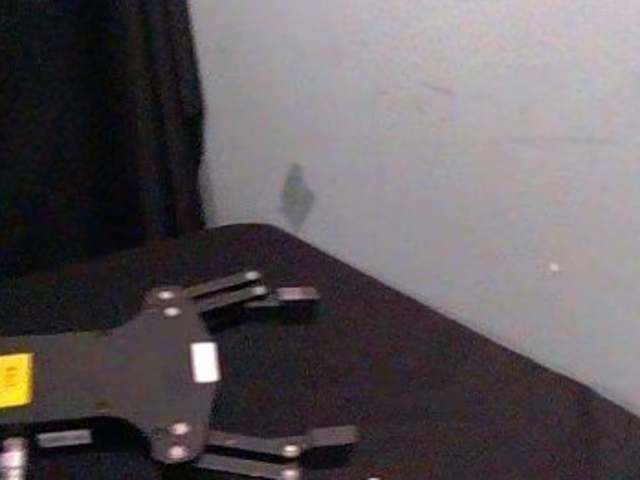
point <606, 457> camera range - 415 millimeters
point <94, 141> camera range - 877 millimeters
point <536, 471> camera range - 411 millimeters
point <631, 464> camera range - 408 millimeters
point <272, 152> camera range - 780 millimeters
